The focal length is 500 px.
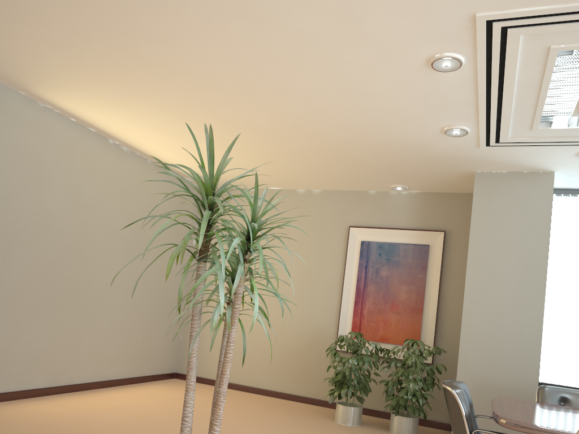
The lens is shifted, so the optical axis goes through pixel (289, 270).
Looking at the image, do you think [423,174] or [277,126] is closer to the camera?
[277,126]

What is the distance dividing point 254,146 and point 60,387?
11.5ft

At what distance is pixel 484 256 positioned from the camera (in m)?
5.44

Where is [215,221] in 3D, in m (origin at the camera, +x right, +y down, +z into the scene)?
(-0.36, -0.24, 2.46)

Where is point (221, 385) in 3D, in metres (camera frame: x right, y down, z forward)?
(-0.31, 0.52, 2.24)

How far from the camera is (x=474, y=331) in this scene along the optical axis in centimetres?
538

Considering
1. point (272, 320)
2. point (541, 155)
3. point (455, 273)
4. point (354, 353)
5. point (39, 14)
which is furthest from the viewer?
point (272, 320)

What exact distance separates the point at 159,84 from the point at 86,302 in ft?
9.40

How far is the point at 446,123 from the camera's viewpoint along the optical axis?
4397mm

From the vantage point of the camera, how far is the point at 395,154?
5.36 meters

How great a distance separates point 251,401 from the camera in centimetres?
658

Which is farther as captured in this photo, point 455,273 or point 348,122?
point 455,273

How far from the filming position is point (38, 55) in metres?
4.03

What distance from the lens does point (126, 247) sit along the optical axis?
6484 mm

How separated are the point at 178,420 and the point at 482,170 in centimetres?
422

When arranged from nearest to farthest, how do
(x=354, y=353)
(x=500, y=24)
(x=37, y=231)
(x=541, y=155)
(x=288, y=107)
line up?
(x=500, y=24) → (x=288, y=107) → (x=541, y=155) → (x=37, y=231) → (x=354, y=353)

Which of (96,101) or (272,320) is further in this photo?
(272,320)

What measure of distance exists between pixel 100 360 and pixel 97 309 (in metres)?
0.66

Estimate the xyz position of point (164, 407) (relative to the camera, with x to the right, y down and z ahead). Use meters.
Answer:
(-1.40, 1.54, 5.58)

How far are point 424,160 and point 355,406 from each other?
2966 millimetres

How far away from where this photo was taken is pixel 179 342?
7.79 m

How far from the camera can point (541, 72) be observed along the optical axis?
338cm

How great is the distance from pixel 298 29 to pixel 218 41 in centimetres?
62
